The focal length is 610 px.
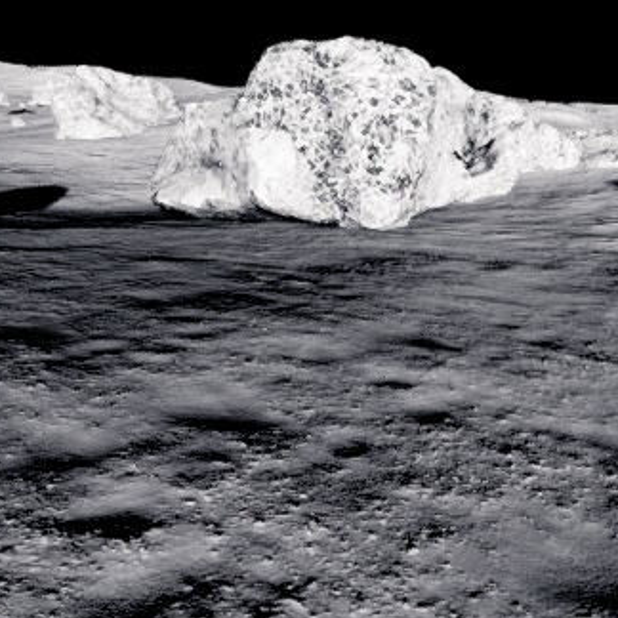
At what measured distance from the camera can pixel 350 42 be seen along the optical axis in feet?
72.4

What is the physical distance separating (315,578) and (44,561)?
1884 millimetres

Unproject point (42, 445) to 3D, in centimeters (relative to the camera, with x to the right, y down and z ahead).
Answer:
(-248, 125, 625)

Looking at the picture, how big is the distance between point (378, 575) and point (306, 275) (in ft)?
34.9

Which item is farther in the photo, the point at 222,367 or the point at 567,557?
the point at 222,367

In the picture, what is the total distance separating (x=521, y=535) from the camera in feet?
16.8

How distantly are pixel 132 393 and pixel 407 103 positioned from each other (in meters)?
17.6

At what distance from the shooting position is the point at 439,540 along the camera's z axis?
16.5 feet

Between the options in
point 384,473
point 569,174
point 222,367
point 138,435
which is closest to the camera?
point 384,473

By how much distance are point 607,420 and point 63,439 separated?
6.18 meters

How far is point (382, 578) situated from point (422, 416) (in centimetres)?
290

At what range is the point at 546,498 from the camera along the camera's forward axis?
18.6 feet

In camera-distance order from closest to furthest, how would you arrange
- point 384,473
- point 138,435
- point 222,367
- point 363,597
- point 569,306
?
point 363,597
point 384,473
point 138,435
point 222,367
point 569,306

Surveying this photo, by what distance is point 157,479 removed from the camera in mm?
5740

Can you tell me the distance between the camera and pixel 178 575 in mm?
4563

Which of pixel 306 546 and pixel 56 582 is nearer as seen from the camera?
pixel 56 582

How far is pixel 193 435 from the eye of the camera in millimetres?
6570

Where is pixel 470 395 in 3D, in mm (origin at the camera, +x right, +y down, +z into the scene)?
(2138, 1114, 7971)

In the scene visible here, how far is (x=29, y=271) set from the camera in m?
13.7

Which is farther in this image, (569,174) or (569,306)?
(569,174)

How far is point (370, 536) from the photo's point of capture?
5.04 m

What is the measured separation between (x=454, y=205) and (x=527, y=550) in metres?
28.6

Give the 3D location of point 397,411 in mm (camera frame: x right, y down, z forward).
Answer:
(1093, 1195, 7403)
